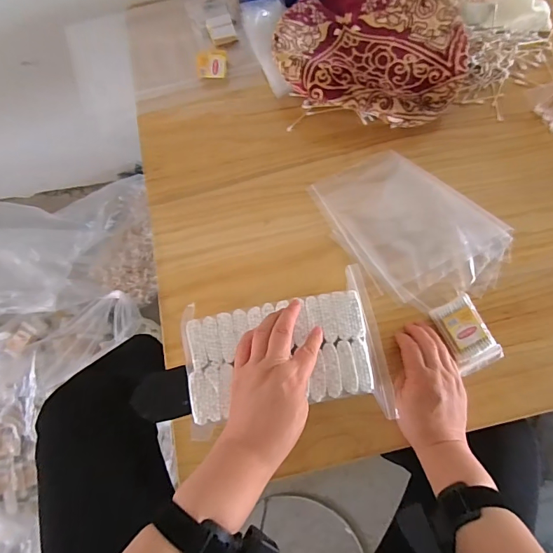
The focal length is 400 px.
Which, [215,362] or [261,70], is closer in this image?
[215,362]

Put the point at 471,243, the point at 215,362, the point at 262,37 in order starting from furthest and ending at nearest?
the point at 262,37 > the point at 471,243 > the point at 215,362

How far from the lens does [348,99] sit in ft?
1.807

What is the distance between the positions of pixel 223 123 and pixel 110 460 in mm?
495

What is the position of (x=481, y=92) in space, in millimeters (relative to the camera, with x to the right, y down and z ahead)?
(324, -291, 606)

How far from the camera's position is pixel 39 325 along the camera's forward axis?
93.3 cm

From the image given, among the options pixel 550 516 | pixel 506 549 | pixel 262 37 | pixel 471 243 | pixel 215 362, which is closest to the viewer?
pixel 506 549

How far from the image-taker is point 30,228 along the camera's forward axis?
32.82 inches

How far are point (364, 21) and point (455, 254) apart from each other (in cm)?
38.5

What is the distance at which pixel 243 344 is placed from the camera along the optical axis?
0.410 m

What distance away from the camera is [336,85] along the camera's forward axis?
0.549m

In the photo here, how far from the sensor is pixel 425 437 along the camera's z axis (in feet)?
1.445

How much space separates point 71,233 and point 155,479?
582 millimetres

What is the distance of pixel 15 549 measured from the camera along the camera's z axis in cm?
76.3

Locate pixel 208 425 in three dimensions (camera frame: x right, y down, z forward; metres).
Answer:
(-0.073, 0.161, 0.448)

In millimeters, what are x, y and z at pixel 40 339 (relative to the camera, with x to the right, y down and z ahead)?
(-523, 138, 923)

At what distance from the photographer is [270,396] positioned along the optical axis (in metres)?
0.375

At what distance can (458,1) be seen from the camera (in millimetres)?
579

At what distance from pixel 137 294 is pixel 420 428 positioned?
0.728 meters

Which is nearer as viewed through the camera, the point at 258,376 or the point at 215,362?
the point at 258,376

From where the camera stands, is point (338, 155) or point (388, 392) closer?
point (388, 392)

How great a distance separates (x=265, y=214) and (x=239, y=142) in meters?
0.132

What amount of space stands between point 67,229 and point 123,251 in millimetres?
124
